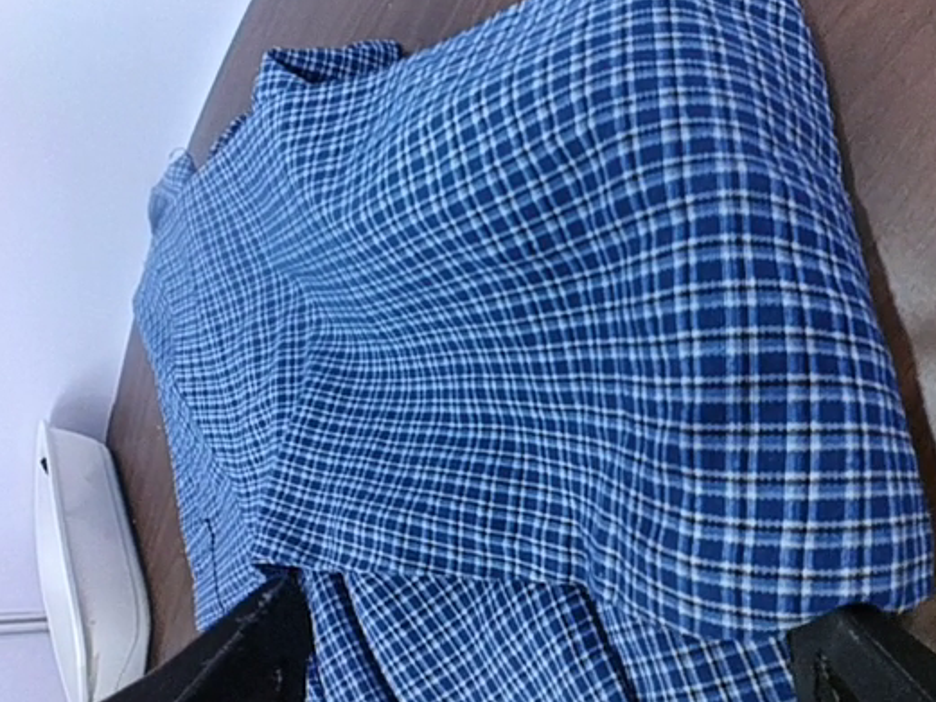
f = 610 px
[request] Relative to my fingertips, how far to the side is the cloth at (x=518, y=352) (centimetres)?
[reply] left: 0.8
[request] Give me the range from the camera to the cloth. In centimetres, please. Leave out the unit.
[reply] 15.8
[request] wrist view, how much up or down to line the jaws with the cloth (centimetres)?
[reply] up: 1.0
